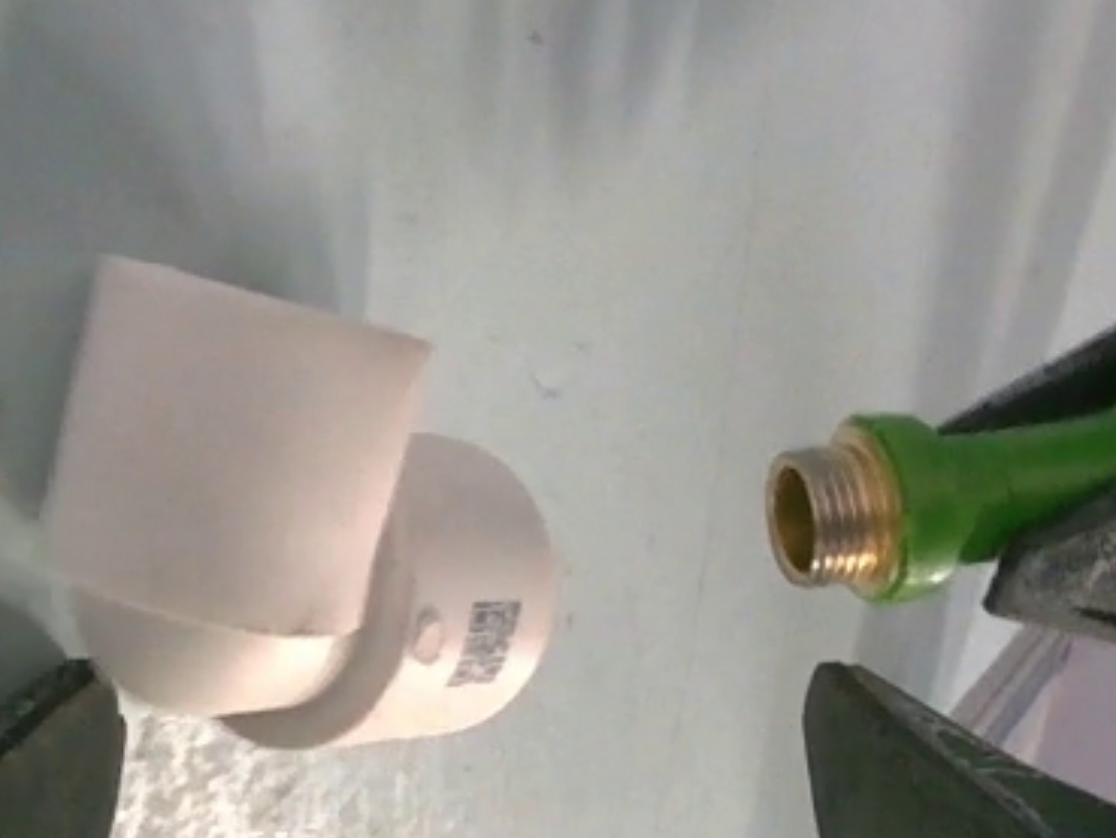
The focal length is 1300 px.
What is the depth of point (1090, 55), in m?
0.39
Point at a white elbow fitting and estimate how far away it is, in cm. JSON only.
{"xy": [297, 549], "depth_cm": 12.4}
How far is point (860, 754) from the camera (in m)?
0.13
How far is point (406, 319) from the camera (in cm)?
17.6
